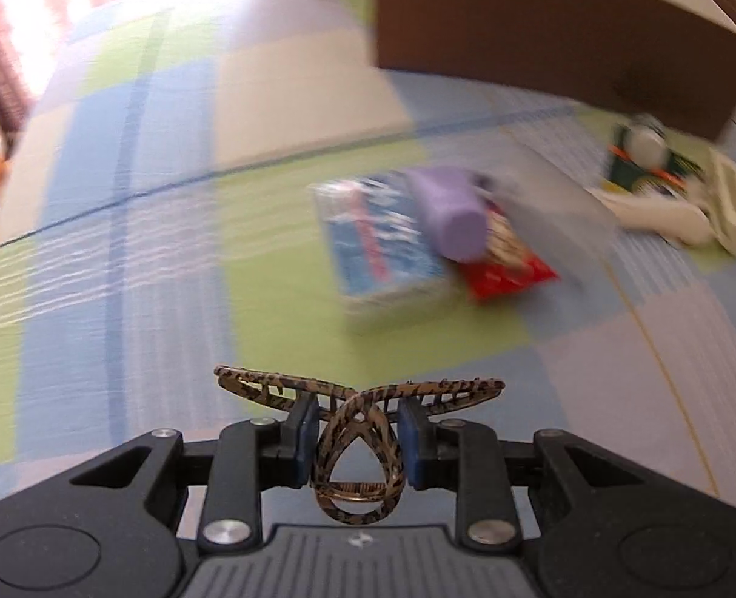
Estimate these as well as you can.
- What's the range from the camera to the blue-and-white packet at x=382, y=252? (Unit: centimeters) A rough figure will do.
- Roughly 22 cm.
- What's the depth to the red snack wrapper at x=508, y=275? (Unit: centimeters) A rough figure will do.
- Roughly 22 cm.
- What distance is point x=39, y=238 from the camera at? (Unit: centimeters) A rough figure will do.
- Approximately 27 cm.
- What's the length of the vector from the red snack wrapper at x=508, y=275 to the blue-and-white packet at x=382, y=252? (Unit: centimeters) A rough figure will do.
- Somewhere around 6 cm.
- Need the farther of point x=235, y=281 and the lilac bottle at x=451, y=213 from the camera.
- Point x=235, y=281 sits farther back.
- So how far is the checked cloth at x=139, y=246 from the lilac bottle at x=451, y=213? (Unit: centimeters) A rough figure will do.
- It comes to 20 cm.
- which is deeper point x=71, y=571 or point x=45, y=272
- That's point x=45, y=272.
